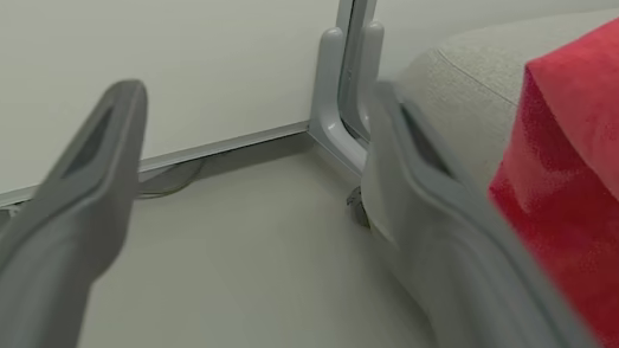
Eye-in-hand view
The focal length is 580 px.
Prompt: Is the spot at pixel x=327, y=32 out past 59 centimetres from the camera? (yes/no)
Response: Yes.

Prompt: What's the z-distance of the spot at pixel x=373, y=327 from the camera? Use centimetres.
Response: 74.2

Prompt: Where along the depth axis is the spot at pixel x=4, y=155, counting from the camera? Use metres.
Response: 0.691

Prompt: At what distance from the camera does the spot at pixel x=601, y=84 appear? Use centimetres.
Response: 17.6

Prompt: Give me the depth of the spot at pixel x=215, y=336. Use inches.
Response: 27.7

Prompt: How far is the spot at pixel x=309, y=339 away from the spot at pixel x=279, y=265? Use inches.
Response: 4.5

